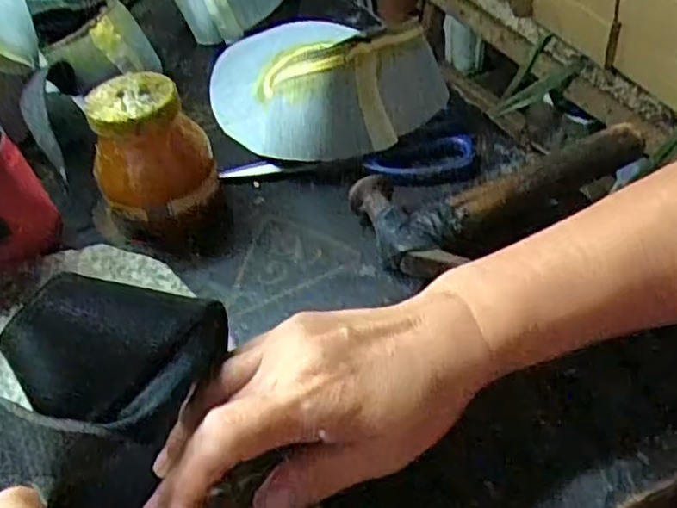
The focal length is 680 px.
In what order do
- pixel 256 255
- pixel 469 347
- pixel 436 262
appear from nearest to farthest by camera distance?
pixel 469 347
pixel 436 262
pixel 256 255

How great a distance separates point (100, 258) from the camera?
0.417m

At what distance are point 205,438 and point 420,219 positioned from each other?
19.9cm

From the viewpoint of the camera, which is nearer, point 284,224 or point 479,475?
point 479,475

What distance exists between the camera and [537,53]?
3.743 ft

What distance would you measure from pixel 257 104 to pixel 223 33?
0.489 feet

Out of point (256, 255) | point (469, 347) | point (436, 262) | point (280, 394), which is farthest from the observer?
point (256, 255)

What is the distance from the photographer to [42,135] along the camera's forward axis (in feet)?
1.569

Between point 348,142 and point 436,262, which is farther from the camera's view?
point 348,142

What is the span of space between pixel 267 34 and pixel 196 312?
17.20 inches

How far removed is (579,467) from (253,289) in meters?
0.206

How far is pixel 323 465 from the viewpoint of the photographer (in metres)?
0.266

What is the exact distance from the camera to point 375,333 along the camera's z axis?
28.3cm

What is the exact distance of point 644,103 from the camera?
3.229ft

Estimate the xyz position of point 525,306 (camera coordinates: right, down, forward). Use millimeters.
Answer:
(81, 23, 291)

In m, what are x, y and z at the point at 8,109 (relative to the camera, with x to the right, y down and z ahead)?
(-0.247, -0.108, 0.506)

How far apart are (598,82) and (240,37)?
629 mm

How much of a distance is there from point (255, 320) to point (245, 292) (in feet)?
0.082

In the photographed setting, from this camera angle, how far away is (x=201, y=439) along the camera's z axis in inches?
9.65

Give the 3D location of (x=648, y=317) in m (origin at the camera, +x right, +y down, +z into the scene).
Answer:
(0.141, 0.029, 0.308)

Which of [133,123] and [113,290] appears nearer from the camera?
[113,290]

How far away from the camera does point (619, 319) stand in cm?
30.3

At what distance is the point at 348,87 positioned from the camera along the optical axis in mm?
454
